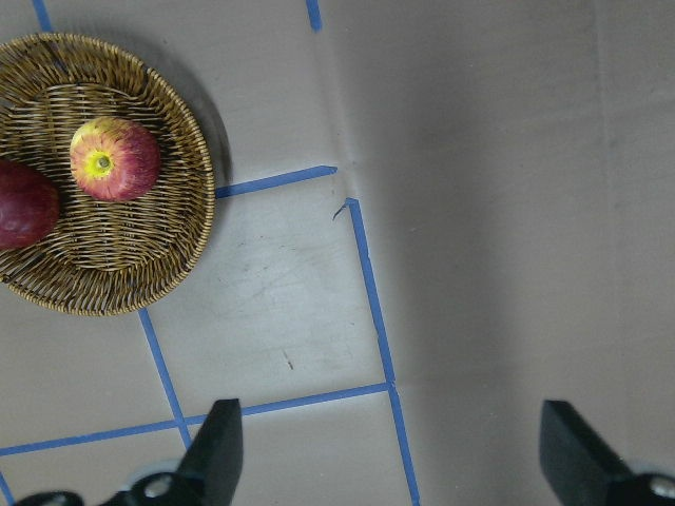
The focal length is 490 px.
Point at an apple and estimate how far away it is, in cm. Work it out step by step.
Location: (113, 150)
Edge pixels: (114, 117), (114, 200)
Apparent span = 200 - 117 = 83 px
Real span: about 6.9 cm
Distance from the camera = focal length * real span / apparent span = 490 * 6.9 / 83 = 40.7 cm
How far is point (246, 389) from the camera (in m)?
0.537
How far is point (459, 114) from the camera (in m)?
0.447
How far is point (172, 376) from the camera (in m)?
0.535
